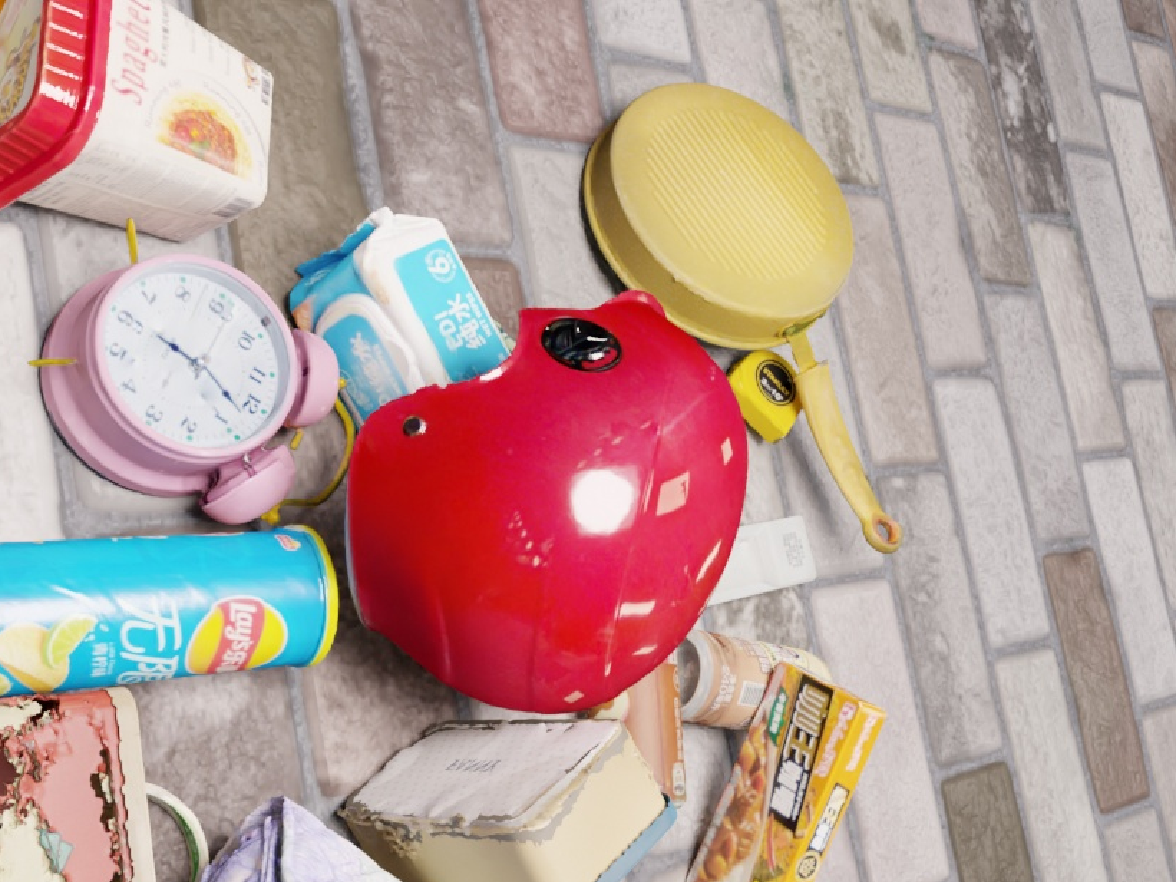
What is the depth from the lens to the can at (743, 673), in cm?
84.1
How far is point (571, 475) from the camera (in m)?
0.596
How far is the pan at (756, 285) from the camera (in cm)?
90.7
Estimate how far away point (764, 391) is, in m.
0.917
